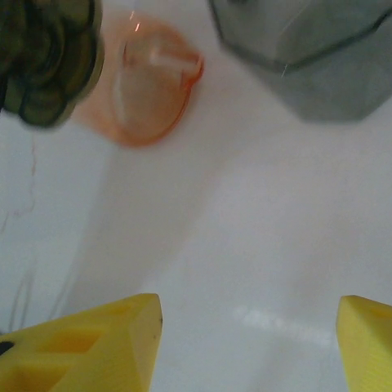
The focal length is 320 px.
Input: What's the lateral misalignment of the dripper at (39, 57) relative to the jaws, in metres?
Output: Left 0.11 m.
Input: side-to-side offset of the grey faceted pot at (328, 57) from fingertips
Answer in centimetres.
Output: Right 5 cm.
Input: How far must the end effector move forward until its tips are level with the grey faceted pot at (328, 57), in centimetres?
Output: Approx. 16 cm.
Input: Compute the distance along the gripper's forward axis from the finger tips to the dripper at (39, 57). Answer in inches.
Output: Approx. 5 in.
